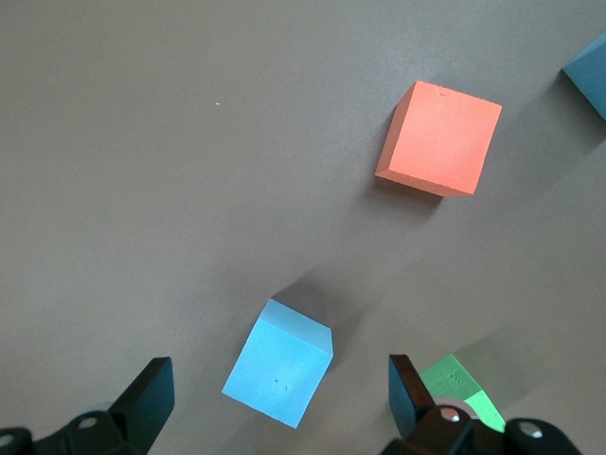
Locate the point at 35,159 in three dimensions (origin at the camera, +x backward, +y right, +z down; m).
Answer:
(-0.313, -0.233, -0.060)

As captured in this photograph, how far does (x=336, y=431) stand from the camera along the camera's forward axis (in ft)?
1.04

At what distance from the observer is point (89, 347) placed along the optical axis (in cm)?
32.2

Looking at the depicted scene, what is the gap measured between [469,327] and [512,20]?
9.88 inches

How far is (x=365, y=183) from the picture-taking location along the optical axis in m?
0.30

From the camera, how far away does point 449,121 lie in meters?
0.24

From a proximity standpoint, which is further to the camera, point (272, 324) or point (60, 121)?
point (60, 121)

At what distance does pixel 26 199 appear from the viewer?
316mm

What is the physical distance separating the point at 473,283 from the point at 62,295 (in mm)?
355

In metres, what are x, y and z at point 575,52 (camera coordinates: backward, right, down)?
(-0.288, 0.214, -0.140)

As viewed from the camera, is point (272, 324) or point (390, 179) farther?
point (390, 179)

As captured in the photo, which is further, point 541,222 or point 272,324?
point 541,222

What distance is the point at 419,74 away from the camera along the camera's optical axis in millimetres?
295

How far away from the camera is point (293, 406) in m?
0.26

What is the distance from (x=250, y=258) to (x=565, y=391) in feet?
0.95

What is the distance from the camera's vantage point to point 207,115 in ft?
1.00

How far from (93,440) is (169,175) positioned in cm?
24.4

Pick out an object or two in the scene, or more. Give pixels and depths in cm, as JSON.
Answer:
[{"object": "green cube", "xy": [466, 388], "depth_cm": 26.1}, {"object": "loose blue block", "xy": [279, 365], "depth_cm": 25.6}, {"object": "orange block", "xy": [441, 139], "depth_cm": 24.1}]
